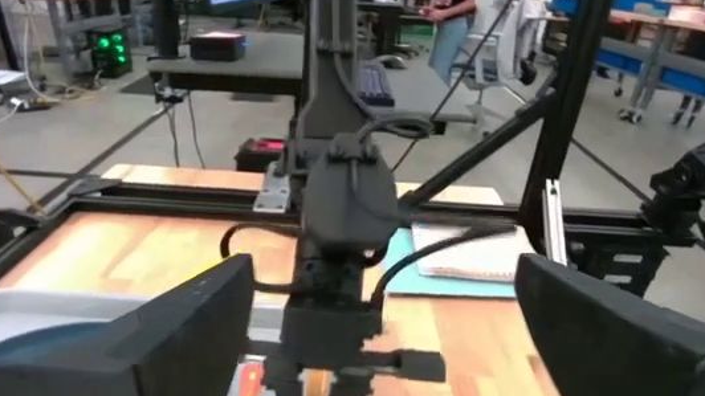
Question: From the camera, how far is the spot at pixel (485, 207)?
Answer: 742 mm

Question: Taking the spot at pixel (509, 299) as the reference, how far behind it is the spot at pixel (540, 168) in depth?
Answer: 98 mm

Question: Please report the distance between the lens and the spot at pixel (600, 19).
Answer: 549 mm

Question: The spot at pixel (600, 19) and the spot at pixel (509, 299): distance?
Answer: 378 mm

